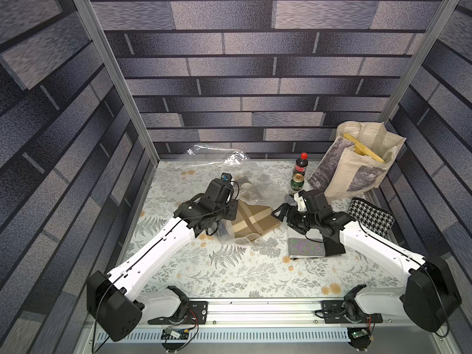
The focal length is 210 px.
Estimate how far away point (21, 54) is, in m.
0.516
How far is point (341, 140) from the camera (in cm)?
91.9
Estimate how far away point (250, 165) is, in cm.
121.2
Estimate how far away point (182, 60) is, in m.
0.858
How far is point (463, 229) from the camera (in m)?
0.671
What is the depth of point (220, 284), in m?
0.820
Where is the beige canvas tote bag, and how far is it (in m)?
(362, 152), 0.921 m
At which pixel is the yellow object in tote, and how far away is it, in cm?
(357, 147), 93.3 cm
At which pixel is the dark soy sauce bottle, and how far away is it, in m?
(301, 166), 1.081 m
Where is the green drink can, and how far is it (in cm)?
(297, 181), 100.5 cm
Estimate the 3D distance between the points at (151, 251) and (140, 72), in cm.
77.8
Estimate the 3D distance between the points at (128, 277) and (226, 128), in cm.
84.4
